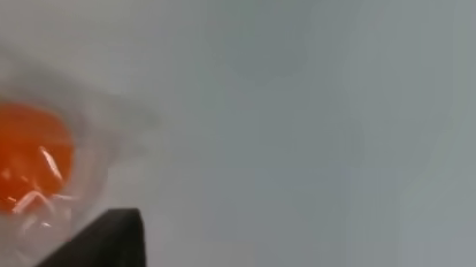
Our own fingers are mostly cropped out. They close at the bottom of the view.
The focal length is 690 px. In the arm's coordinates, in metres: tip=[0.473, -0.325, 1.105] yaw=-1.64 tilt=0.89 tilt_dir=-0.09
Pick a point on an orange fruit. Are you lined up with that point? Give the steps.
Orange fruit: pixel (13, 158)
Spot straight below the gripper: below the image
Offset right in the image ~ -0.217 m
Offset up in the image ~ 0.158 m
Image right, in the arm's axes = (cos(yaw), sin(yaw)) = (cos(-1.64), sin(-1.64)) = (-0.069, -0.998)
Image up, in the arm's axes = (-sin(yaw), cos(yaw)) = (0.998, -0.069)
Move = offset right * image right + offset up * image up = -0.217 * (-0.069, -0.998) + 0.158 * (0.998, -0.069) = (0.173, 0.206) m
New position = tip + move = (0.473, -0.325) + (0.173, 0.206) = (0.646, -0.119) m
Distance to move = sqrt(0.173**2 + 0.206**2) = 0.269 m
Lined up (within 0.02 m)? 0.269 >= 0.02, so no
